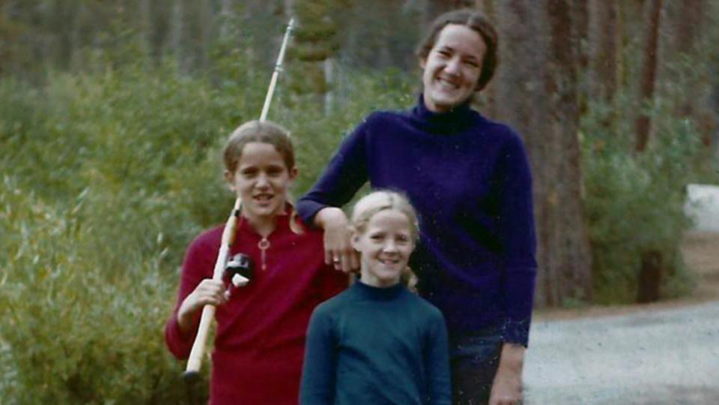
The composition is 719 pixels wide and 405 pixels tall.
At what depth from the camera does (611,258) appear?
17.0m

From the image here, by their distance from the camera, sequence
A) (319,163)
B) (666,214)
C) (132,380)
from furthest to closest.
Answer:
(666,214) → (319,163) → (132,380)

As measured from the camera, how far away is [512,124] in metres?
14.9

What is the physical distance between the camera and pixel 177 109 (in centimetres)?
1688

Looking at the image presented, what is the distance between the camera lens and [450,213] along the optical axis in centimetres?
450

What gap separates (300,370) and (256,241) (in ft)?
1.20

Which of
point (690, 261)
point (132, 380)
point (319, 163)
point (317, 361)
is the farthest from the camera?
point (690, 261)

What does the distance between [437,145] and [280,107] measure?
35.3 feet

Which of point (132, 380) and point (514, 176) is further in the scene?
point (132, 380)

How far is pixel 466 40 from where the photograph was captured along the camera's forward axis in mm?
4617

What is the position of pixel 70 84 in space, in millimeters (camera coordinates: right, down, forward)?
(-4162, -1700, 25391)

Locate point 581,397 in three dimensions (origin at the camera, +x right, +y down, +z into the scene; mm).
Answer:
(1250, 1094, 9914)

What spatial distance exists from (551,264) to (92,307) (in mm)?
7134

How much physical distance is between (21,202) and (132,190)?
10.5 feet

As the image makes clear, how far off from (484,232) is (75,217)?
9174mm

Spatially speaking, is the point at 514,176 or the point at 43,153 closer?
the point at 514,176

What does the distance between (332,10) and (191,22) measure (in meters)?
34.1

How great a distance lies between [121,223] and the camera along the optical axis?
1360 centimetres

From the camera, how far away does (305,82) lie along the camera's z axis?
1689 centimetres

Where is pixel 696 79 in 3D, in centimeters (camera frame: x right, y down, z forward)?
(392, -143, 2048)

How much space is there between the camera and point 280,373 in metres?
4.64

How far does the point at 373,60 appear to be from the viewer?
54312mm
